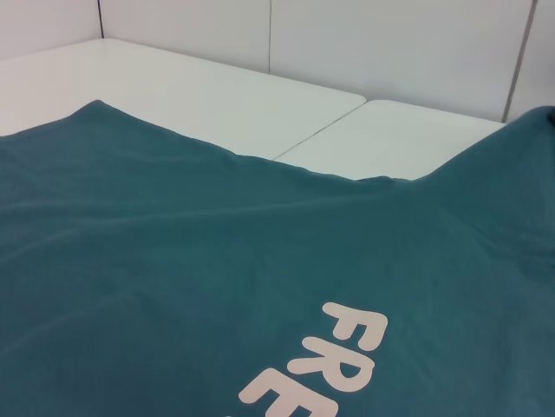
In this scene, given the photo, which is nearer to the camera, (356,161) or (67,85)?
(356,161)

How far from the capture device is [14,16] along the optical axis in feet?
2.96

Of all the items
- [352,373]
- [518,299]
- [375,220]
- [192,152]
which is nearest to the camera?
[352,373]

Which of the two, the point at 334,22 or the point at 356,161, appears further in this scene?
the point at 334,22

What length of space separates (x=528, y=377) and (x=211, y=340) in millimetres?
196

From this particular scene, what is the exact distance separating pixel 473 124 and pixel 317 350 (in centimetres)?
48.5

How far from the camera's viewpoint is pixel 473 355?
33.6 centimetres

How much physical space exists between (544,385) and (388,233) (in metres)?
0.17

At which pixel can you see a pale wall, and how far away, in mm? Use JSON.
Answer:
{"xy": [390, 43], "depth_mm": 769}

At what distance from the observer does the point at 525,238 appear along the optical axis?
45.2 cm

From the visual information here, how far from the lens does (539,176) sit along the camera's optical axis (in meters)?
0.52

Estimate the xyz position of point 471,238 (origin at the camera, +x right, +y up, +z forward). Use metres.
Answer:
(0.168, -0.022, 0.448)

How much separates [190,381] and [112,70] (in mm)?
690

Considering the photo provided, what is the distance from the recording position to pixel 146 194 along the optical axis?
0.51m

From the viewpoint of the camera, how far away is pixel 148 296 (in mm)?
380

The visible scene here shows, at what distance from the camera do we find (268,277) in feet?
1.32

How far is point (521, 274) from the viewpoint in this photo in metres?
0.41

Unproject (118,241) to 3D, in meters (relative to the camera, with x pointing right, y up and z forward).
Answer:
(-0.127, -0.024, 0.440)
